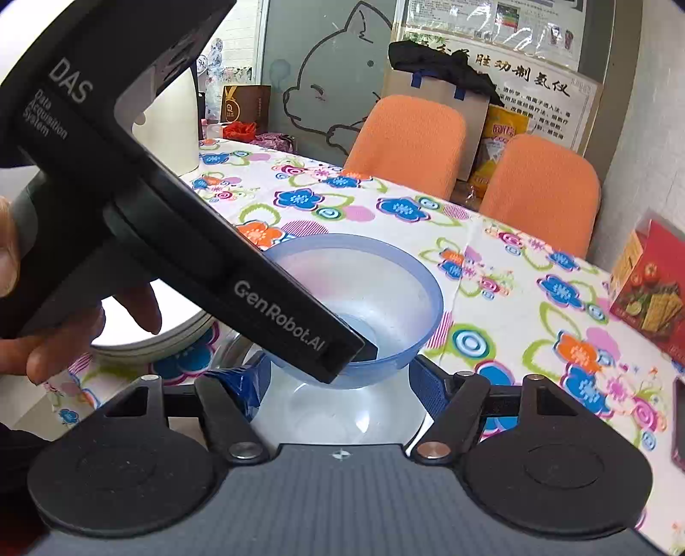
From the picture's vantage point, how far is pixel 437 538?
3.4 centimetres

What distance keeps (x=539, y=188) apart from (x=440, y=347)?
2.544 feet

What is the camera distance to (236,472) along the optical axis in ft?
0.16

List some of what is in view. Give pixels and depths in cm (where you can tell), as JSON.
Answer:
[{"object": "white kettle", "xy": [171, 124], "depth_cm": 45.1}, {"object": "blue bowl", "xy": [385, 295]}]

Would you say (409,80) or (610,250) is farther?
(409,80)

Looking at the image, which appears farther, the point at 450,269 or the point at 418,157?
the point at 418,157

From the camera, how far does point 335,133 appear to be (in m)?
1.58

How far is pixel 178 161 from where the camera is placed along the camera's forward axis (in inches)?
19.86

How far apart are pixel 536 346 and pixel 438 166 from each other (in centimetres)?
70.3

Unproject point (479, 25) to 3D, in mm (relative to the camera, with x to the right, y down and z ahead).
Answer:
(566, -1053, 917)

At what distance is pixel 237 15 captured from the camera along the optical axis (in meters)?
1.41

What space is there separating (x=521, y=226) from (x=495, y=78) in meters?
0.71

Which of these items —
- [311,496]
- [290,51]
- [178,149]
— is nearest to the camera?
[311,496]

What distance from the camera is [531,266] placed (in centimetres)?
42.7

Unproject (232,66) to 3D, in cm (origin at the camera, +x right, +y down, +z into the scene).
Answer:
(-71.0, -137.6, 163.7)

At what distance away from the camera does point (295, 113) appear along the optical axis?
1626mm

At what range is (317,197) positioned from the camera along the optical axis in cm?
50.8

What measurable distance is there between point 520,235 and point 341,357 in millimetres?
522
